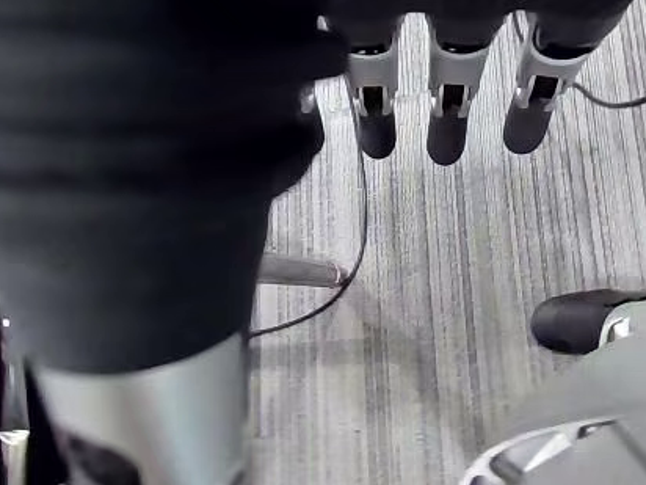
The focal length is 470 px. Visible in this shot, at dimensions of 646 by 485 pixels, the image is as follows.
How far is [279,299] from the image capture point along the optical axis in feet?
2.154

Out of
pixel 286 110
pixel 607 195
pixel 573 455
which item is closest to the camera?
pixel 286 110

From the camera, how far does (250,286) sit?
0.077 meters

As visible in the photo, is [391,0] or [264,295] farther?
[264,295]

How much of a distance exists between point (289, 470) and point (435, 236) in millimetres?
353

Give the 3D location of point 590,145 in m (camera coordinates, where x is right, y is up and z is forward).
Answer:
(0.311, 0.113, 0.523)

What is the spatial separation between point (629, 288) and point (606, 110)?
8.10 inches

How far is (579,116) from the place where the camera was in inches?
20.97

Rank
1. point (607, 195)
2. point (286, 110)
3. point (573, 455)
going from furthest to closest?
point (607, 195), point (573, 455), point (286, 110)

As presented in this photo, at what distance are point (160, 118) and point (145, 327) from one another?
0.104 ft

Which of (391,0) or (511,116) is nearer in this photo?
(391,0)

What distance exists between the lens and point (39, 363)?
76mm

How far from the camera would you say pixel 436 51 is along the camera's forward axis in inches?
5.23

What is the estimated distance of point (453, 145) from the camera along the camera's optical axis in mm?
194

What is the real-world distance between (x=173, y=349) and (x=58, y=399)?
2.1 centimetres

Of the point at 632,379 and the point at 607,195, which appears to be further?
the point at 607,195

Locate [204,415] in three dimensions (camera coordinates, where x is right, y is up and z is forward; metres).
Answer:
(-0.020, -0.029, 0.082)

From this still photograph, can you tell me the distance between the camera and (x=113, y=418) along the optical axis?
0.255 feet

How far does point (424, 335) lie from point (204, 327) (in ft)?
1.733

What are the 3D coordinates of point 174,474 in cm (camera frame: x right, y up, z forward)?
(-2.5, -3.9, 8.4)

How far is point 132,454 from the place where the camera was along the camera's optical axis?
81 millimetres

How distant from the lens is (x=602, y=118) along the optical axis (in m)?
0.522

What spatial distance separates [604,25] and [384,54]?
6.0cm
